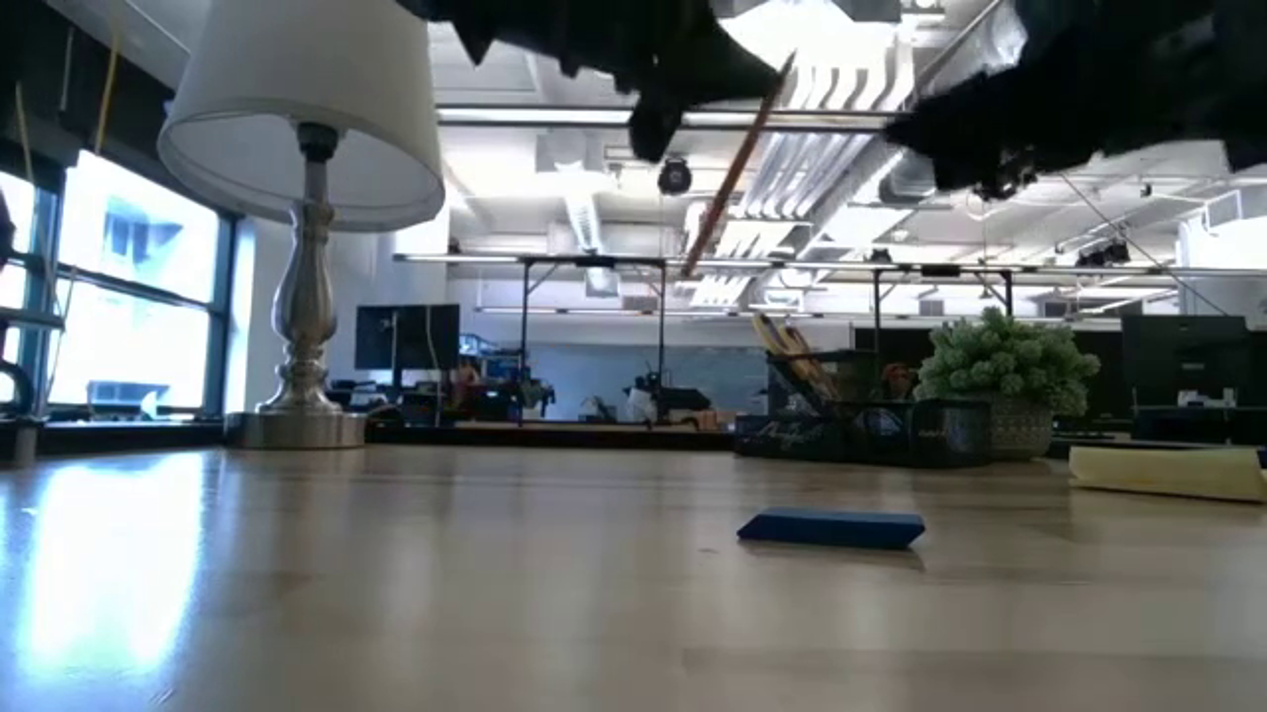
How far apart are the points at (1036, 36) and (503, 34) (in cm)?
32.1
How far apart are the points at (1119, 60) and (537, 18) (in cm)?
31.9
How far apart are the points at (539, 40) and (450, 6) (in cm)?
7.3
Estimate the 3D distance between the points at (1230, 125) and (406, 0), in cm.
49.7
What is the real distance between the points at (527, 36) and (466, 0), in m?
0.05
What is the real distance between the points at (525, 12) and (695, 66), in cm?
11.8
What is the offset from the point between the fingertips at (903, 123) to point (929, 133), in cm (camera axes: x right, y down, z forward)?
2.1, -0.1, 1.8
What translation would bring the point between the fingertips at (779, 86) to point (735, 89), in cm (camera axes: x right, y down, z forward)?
-2.9, 0.4, -0.3
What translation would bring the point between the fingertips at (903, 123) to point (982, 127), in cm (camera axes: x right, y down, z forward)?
2.9, 0.9, -1.9
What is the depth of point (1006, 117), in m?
0.30
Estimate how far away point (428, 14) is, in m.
0.45
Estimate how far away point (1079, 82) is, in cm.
29.1
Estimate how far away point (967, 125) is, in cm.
30.2
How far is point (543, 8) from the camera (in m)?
0.41
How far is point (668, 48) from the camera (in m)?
0.39
